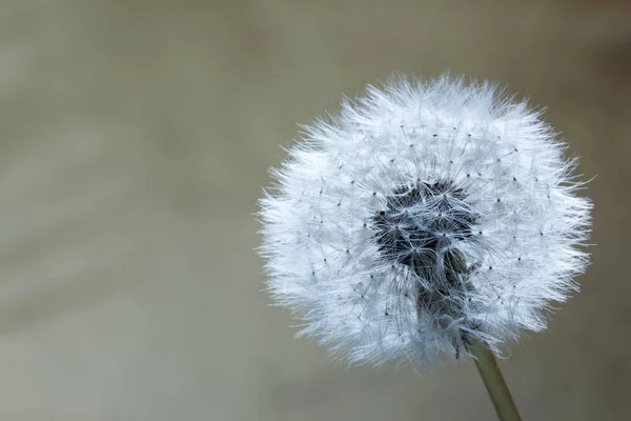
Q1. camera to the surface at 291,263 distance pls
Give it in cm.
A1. Depth: 14.2 centimeters.

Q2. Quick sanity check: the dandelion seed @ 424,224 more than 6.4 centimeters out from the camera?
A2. yes

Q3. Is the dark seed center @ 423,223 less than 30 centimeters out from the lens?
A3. yes

